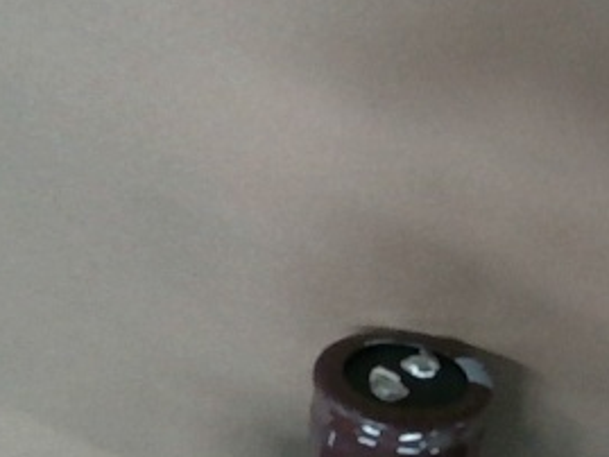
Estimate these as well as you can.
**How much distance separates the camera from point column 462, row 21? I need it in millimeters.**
Approximately 139 mm

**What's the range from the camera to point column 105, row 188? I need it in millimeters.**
Approximately 169 mm

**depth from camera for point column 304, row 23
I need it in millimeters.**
Approximately 147 mm

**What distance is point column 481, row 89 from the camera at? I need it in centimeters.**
Approximately 14.1 cm

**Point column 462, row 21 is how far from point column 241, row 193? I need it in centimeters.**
Approximately 5.0 cm

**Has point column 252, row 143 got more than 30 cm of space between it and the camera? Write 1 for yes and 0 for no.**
0

